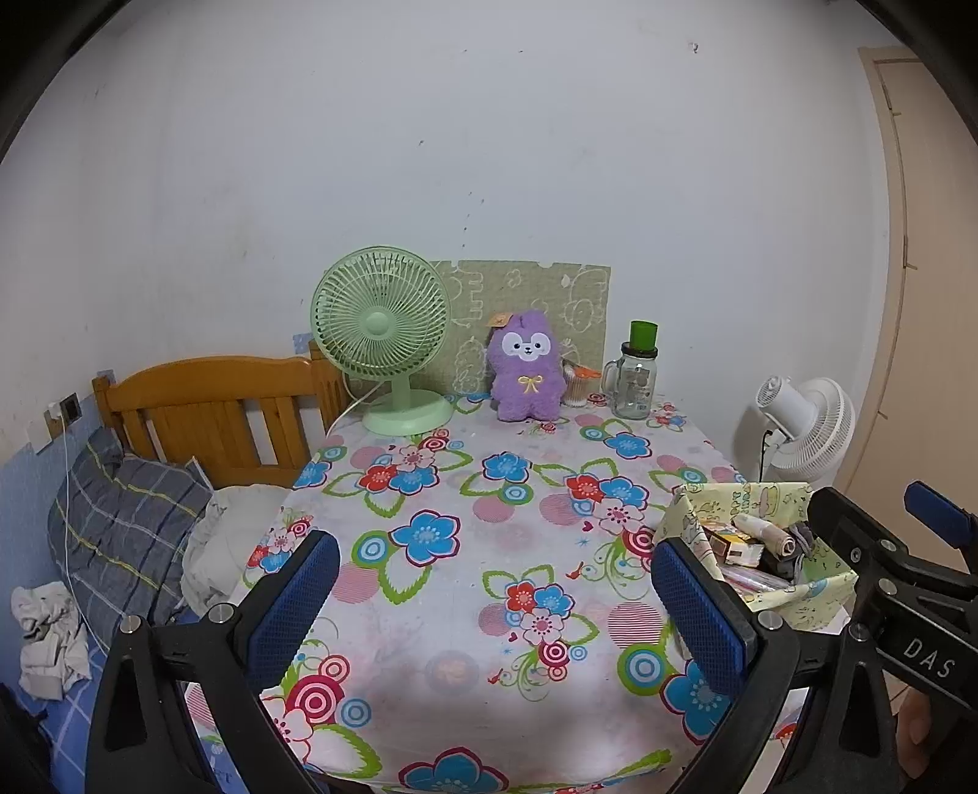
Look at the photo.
[request] is the purple plush toy thinner than 2.4 inches across
Format: JSON
[reply] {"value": false}
[request] Which object has the greater depth, the yellow box seen at (782, 511) or the purple plush toy? Format: JSON
[reply] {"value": "purple plush toy"}
[request] For this image, determine the depth of the green lid. (in inches) Format: JSON
[reply] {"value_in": 24.9}
[request] camera to the green desk fan distance pls
(in inches) Format: JSON
[reply] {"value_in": 19.8}
